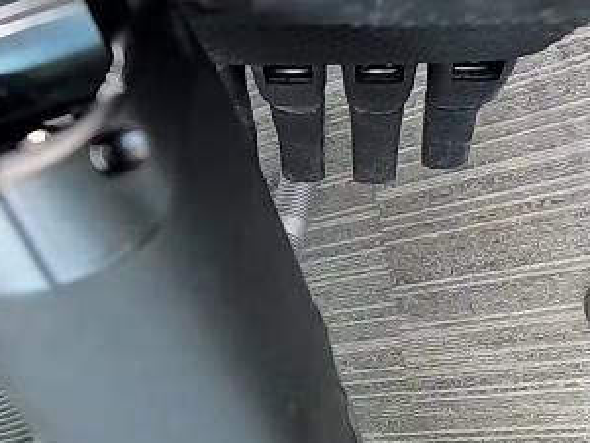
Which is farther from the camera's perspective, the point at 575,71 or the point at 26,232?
the point at 575,71

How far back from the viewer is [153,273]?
5.5cm

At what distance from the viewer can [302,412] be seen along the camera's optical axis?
7.3cm

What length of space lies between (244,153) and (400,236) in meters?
0.615

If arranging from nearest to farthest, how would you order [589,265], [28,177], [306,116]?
[28,177] < [306,116] < [589,265]

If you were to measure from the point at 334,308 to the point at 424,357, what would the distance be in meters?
0.122

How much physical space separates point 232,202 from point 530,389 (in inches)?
24.22

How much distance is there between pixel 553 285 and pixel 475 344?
0.340ft

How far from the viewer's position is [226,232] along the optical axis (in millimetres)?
61

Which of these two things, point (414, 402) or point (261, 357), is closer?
point (261, 357)

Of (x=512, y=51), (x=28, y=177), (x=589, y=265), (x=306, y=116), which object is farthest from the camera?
(x=589, y=265)

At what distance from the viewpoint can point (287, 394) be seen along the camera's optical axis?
71 millimetres

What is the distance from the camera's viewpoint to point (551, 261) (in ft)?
1.936

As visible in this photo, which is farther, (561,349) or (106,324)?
(561,349)

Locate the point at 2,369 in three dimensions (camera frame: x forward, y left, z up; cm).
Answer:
(6.0, 2.9, -1.4)

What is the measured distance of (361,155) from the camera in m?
0.174

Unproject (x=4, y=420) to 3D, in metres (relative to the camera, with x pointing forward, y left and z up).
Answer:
(0.460, 0.219, -0.150)

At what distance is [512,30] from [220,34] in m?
0.045

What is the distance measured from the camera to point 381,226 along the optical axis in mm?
682

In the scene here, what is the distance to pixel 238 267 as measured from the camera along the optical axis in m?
0.063

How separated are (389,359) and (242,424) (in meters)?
0.630

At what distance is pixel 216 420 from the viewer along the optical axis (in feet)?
0.213

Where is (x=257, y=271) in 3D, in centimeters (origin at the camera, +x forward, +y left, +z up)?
(6.6, 0.4, -0.6)
